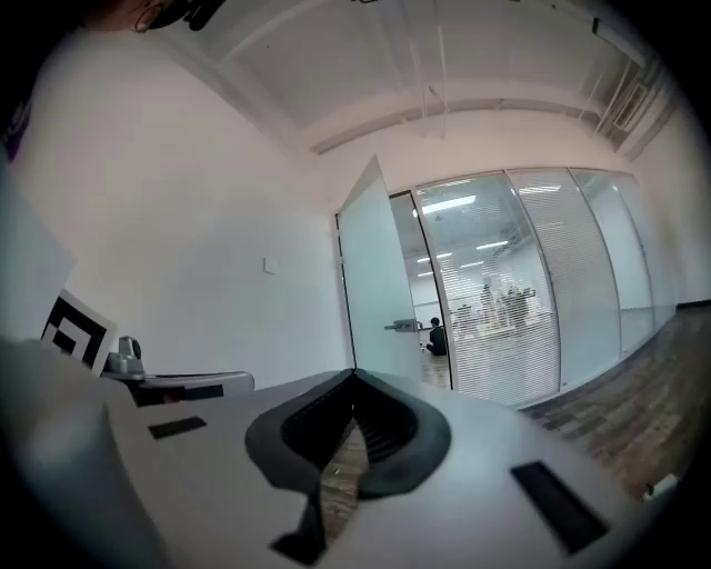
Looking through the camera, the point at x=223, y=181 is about 64.3 cm away.
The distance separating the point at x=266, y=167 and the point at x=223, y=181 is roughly 42.0 cm.
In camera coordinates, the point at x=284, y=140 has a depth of 118.4 cm.
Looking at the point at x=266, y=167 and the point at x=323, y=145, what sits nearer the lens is the point at x=266, y=167.
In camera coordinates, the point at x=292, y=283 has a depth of 104.6 cm.
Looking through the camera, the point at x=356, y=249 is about 144.2 cm away.
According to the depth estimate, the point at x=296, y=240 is 116.3 cm from the camera.
